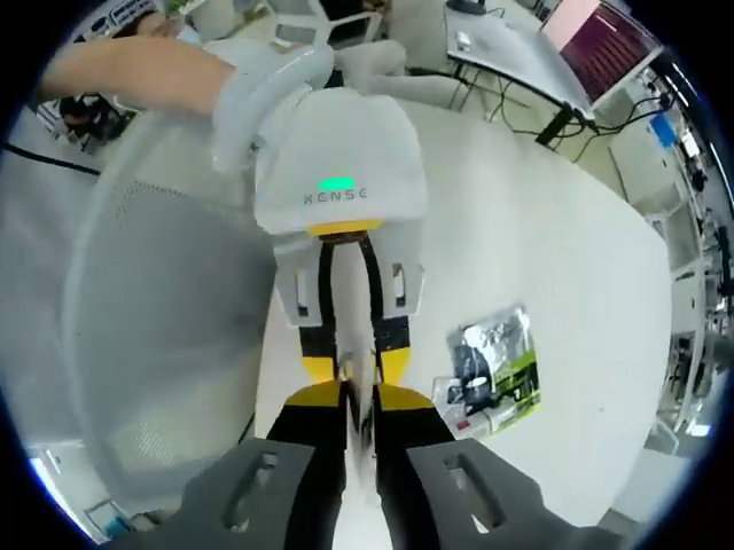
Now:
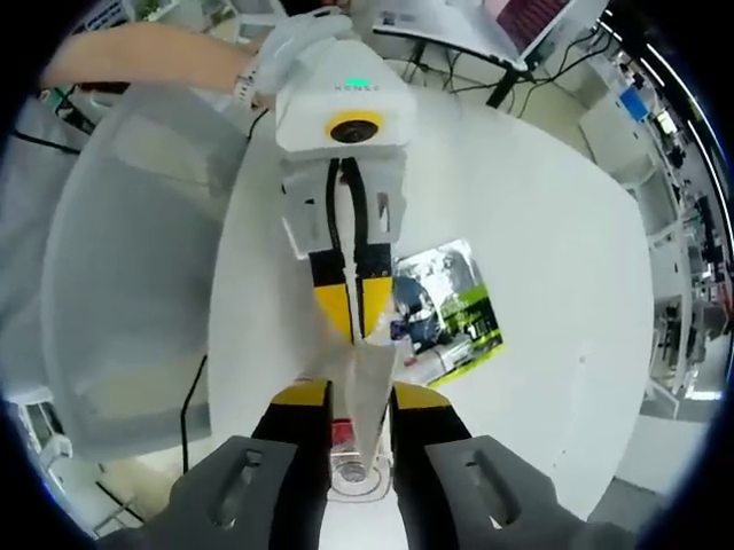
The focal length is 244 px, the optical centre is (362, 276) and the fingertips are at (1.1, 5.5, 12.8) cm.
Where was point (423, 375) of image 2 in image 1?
[473, 434]
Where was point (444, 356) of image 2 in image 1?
[493, 419]
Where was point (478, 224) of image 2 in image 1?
[536, 283]
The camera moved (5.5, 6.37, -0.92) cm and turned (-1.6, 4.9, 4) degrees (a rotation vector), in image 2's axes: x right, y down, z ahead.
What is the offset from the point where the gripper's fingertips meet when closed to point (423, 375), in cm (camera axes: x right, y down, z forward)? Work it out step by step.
In image 1: (473, 434)
Lens distortion: too large to triangulate
Estimated depth ≈ 23.5 cm
Right of the camera ≈ 6.4 cm
Down from the camera ≈ 10.4 cm
From the fingertips = (right, down, depth) - fingertips = (6.4, 10.4, 23.5) - (1.1, 5.5, 12.8) = (5.3, 4.9, 10.7) cm
Would closing now pinch that exact spot? no
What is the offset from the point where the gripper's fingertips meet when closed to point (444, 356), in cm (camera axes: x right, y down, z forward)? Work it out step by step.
In image 1: (493, 419)
Lens distortion: too large to triangulate
Estimated depth ≈ 24.0 cm
Right of the camera ≈ 8.8 cm
Down from the camera ≈ 8.6 cm
From the fingertips = (right, down, depth) - fingertips = (8.8, 8.6, 24.0) - (1.1, 5.5, 12.8) = (7.7, 3.1, 11.2) cm
Would closing now pinch that exact spot? no
